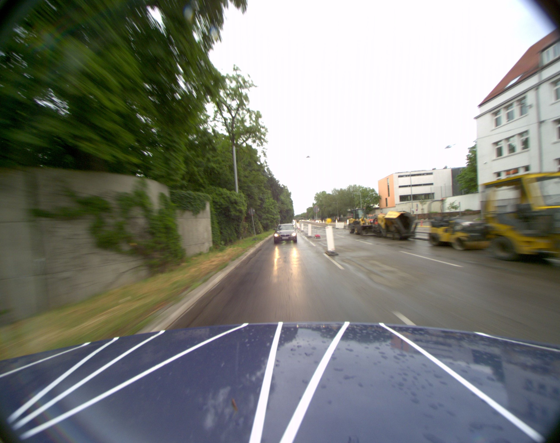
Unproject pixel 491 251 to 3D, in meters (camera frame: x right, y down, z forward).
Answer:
(7.21, 0.96, 6.75)

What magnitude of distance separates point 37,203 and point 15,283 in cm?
222

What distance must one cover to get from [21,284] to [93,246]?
1.75 m

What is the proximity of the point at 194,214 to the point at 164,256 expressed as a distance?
399cm

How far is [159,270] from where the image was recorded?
7681mm

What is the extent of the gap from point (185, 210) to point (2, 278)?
639cm

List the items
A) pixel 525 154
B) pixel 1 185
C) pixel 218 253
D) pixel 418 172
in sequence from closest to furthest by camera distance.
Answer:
pixel 1 185 < pixel 218 253 < pixel 525 154 < pixel 418 172

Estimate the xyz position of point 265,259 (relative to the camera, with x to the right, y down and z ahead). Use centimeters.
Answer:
(-72, 164, 918)

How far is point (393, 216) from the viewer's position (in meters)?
13.4

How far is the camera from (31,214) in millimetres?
5379

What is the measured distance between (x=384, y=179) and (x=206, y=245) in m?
69.2

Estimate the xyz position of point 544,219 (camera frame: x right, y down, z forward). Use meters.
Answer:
(7.29, -0.12, 5.45)

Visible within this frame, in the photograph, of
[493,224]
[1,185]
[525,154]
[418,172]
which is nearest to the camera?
[1,185]

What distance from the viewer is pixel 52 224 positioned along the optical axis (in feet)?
18.3

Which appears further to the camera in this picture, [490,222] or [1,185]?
[490,222]

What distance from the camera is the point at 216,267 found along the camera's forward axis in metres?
7.35

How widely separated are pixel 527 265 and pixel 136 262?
12655mm

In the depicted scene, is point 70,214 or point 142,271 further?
point 142,271

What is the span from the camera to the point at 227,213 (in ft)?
52.3

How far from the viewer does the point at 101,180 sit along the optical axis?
626cm

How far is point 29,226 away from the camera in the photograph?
540 centimetres

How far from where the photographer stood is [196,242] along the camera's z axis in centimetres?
1140

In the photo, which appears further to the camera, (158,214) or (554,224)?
(158,214)
